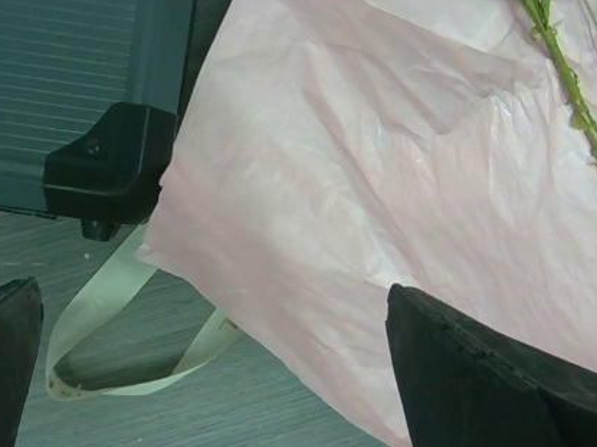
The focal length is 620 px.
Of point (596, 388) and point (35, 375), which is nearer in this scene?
point (596, 388)

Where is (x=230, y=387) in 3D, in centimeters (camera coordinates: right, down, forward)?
(-4.0, 9.4, 35.4)

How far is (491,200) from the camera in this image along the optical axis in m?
0.36

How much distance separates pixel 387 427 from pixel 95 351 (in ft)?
0.57

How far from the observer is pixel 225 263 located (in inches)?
10.41

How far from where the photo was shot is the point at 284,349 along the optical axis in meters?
0.25

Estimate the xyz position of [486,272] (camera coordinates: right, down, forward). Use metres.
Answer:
(0.100, 0.026, 0.349)

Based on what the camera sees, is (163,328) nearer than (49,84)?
No

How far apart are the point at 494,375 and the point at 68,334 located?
0.29 m

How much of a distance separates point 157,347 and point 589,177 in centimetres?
27.3

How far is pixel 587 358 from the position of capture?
0.38 metres

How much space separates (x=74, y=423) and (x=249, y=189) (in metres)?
0.17

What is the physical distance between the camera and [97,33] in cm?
25.0

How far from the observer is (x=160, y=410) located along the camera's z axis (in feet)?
1.14

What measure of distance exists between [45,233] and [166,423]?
5.04 inches

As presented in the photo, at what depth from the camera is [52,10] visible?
0.810 ft

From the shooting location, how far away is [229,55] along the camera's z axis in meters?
0.29

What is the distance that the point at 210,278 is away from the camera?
0.804 ft

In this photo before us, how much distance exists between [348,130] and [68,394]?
8.16 inches

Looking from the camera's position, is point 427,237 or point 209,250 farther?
point 427,237

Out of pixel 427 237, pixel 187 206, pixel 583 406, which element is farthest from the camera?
pixel 427 237

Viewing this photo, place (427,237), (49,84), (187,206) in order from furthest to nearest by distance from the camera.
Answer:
(427,237) → (187,206) → (49,84)

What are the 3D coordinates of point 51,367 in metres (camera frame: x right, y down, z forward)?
(-0.138, 0.080, 0.331)
